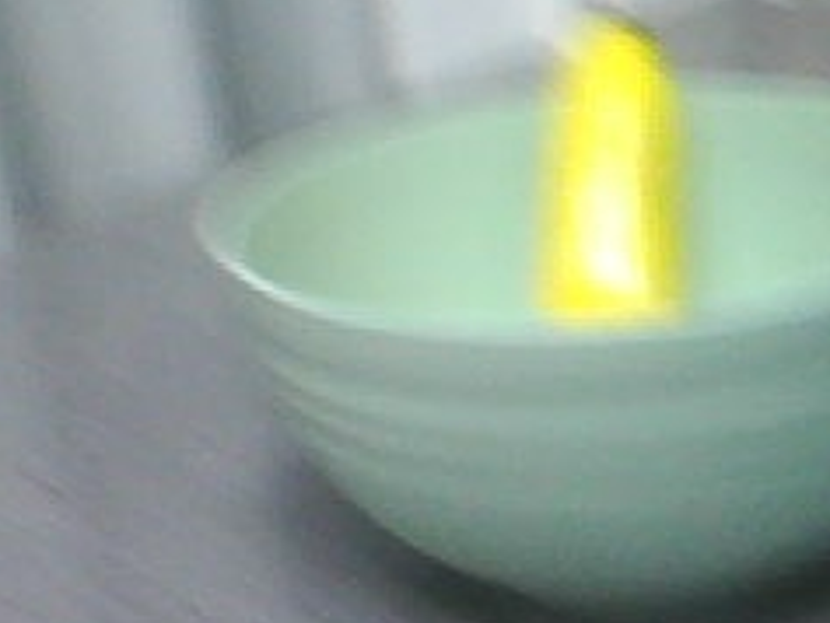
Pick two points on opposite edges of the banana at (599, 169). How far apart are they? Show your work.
Real size ≈ 4.1 cm
Edges: (544, 169), (681, 169)
Size in pixels = 681 - 544 = 137 px
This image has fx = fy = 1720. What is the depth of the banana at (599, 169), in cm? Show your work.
Depth = focal length * real size / size in pixels = 1720 * 4.1 / 137 = 51.5 cm
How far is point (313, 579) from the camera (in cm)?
48.1
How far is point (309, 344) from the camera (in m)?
0.385
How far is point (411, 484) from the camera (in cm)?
38.6
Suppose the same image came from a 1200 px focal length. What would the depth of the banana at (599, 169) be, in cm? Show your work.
Depth = focal length * real size / size in pixels = 1200 * 4.1 / 137 = 35.9 cm
